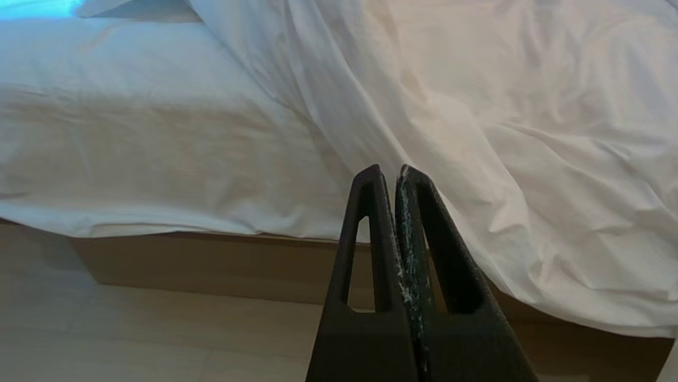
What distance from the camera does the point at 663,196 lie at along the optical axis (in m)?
0.474

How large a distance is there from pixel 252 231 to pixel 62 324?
59.0cm

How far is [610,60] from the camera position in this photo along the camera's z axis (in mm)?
531

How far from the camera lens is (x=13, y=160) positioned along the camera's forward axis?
0.749m

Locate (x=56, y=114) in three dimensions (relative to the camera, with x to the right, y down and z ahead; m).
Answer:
(-0.429, -0.116, 0.692)

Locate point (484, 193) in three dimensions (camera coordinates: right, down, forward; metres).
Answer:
(0.151, 0.002, 0.448)

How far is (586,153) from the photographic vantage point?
1.610ft

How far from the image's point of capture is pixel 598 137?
1.632 feet

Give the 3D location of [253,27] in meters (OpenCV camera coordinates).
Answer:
(-0.114, -0.221, 0.604)

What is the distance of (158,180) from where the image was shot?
2.398 feet

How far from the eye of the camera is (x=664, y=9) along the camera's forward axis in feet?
1.973

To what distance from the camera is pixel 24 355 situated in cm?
95.4

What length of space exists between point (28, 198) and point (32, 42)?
261mm

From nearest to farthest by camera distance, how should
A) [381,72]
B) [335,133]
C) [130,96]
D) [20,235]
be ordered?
[381,72] < [335,133] < [130,96] < [20,235]

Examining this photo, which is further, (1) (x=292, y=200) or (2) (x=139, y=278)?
(2) (x=139, y=278)

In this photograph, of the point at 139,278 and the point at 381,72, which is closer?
the point at 381,72

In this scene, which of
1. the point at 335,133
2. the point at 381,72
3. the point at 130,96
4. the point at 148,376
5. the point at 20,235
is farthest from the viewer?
the point at 20,235

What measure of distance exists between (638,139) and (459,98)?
0.207 meters

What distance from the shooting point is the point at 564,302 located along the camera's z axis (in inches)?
18.23

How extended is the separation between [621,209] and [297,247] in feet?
1.813

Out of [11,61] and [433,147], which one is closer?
[433,147]

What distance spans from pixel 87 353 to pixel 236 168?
59.0 centimetres

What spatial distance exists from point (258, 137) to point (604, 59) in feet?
1.541
